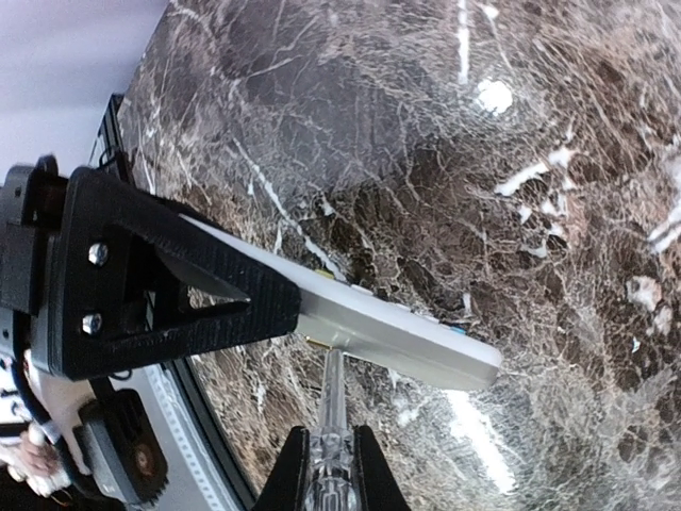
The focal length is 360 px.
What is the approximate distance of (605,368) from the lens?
0.393 ft

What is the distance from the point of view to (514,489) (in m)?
0.145

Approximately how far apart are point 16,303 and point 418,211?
0.558ft

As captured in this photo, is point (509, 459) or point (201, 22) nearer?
point (509, 459)

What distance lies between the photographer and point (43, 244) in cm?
8.6

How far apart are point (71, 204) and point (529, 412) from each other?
0.646 ft

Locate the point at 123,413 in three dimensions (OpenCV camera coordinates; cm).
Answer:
(-8.8, 6.7, 12.8)

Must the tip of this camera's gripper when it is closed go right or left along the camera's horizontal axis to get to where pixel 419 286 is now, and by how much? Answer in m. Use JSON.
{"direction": "right", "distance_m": 0.044}

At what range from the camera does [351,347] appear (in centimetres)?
12.4

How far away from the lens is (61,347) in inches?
3.39

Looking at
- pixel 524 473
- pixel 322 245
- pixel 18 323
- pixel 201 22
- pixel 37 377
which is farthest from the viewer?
pixel 201 22

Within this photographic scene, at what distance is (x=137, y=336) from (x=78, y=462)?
0.086 meters

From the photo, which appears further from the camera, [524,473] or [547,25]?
[524,473]

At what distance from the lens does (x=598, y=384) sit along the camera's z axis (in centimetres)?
12.2

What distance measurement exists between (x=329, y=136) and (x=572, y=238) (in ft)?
0.462

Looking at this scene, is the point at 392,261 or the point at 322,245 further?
the point at 322,245

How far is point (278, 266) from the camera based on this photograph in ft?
0.374

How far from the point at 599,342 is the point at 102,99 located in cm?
62.7

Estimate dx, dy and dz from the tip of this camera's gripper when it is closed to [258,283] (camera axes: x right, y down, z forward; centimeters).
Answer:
(-2.2, -4.4, 1.2)

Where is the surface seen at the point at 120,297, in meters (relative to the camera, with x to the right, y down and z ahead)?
(-0.066, 0.013, 0.102)

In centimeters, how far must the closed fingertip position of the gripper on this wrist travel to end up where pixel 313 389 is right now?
13.8

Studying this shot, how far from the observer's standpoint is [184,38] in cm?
31.1

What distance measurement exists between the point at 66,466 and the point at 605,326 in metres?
0.235

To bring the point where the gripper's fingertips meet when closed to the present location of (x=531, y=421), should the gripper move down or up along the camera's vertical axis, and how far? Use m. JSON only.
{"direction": "down", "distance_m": 0.025}

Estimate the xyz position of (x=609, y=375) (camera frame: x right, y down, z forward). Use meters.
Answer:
(0.119, 0.051, 0.119)

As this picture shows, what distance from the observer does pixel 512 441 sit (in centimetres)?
14.7

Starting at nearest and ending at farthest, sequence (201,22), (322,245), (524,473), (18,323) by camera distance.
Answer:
(18,323), (524,473), (322,245), (201,22)
